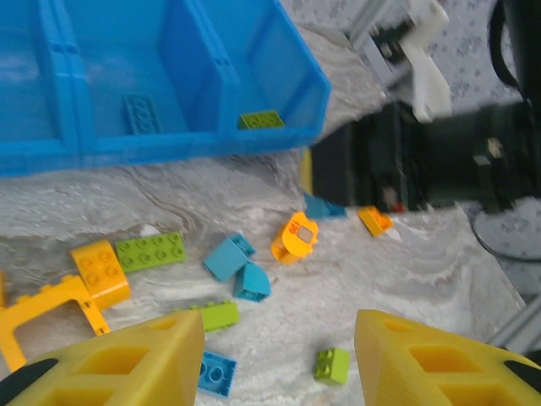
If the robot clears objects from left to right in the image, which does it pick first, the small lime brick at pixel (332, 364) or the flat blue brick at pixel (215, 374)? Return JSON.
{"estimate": "the flat blue brick"}
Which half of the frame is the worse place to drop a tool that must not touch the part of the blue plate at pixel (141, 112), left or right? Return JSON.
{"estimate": "left"}
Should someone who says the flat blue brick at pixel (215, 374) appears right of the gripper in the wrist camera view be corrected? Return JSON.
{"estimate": "yes"}
